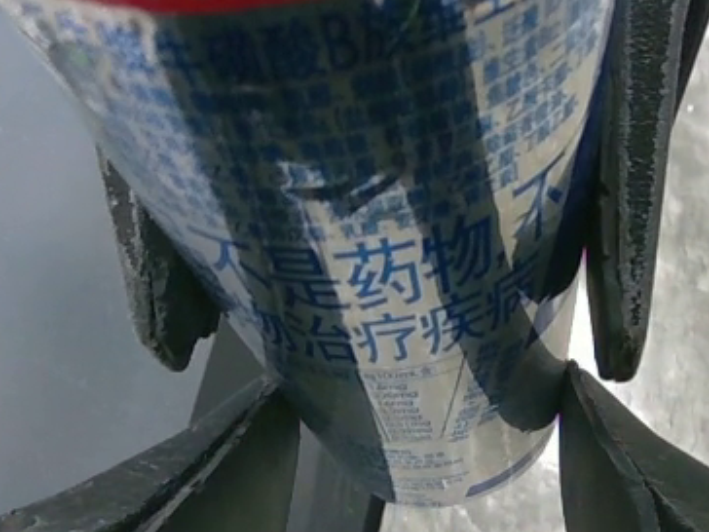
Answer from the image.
> Given the point at x=462, y=412 and the point at x=269, y=227, return the one closer to the camera.
the point at x=269, y=227
> How far into the scene is the point at x=32, y=423, counting from the camera in inches?
19.0 inches
> Distance from camera to the point at x=12, y=342 minus distance to the point at x=676, y=472: what is it in inches?
16.9 inches
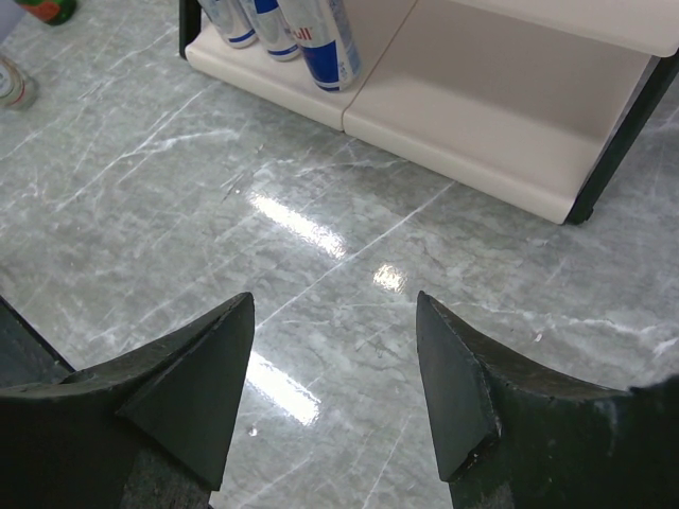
> Given the point at x=638, y=298 and the point at x=36, y=202, return the one closer to the camera.
the point at x=638, y=298
> How far into the scene is the point at x=555, y=23, counting from the camera in inches?
7.3 inches
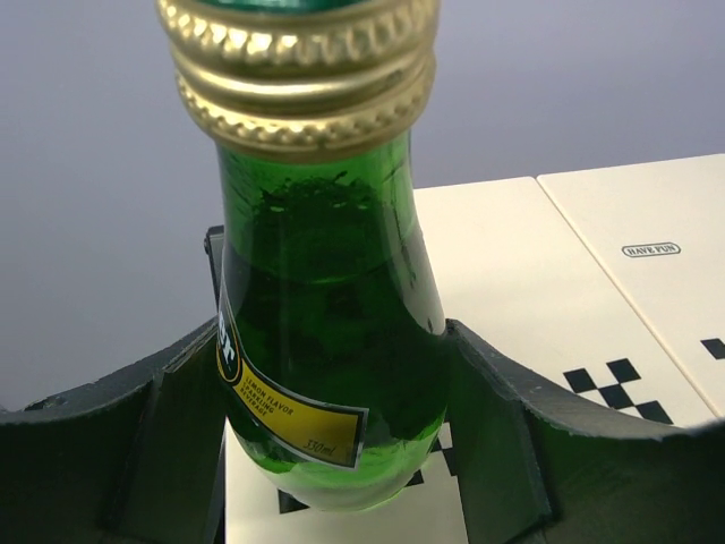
> Given the point at x=623, y=238 and the point at x=552, y=52, return the one closer to the camera.
the point at x=623, y=238
> How far into the scene is the point at x=650, y=297, counting from the camera in inches?
10.2 inches
